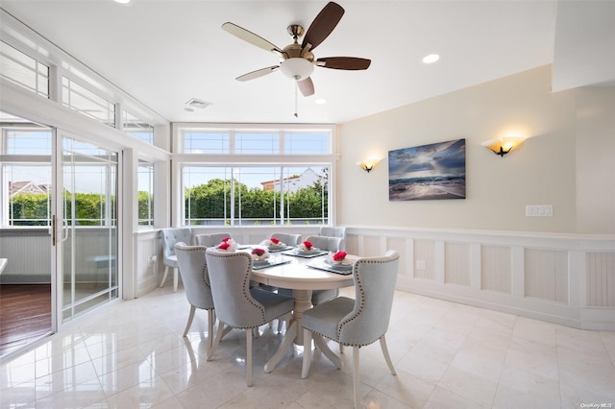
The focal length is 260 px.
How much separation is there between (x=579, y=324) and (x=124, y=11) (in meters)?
5.16

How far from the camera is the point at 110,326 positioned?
110 inches

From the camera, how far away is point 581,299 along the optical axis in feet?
8.90

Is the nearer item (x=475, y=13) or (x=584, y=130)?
(x=475, y=13)

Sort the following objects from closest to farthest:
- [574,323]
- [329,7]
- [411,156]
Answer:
[329,7] < [574,323] < [411,156]

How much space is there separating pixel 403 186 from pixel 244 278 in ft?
9.71

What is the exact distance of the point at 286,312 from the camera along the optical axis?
219 centimetres

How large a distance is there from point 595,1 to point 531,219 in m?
2.16

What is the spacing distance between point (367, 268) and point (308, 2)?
2011mm

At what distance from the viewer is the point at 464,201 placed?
11.4 feet

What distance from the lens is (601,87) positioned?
273 cm

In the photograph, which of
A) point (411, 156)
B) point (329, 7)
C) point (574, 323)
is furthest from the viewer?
point (411, 156)

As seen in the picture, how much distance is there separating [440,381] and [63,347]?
325cm

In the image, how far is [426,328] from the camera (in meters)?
2.73

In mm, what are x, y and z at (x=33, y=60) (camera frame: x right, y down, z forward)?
(-2606, -1374, 2459)

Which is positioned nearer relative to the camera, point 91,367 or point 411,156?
point 91,367

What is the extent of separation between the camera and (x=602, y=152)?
8.96 feet

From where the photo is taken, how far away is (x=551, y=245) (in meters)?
2.86

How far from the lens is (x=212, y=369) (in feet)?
6.75

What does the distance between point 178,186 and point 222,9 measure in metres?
3.39

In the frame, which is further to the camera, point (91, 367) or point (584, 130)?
point (584, 130)

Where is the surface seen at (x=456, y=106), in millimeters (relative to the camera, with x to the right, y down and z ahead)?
(2027, -1336, 3512)

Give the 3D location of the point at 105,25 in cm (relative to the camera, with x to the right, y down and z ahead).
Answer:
(-173, -153, 221)
